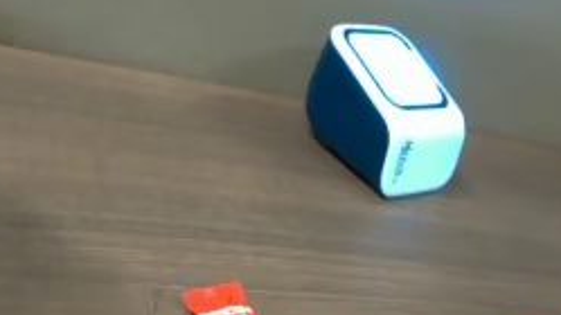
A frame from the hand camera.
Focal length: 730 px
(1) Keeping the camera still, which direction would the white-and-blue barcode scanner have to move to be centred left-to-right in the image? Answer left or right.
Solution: left
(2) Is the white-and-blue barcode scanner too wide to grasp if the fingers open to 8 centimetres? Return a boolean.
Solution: True
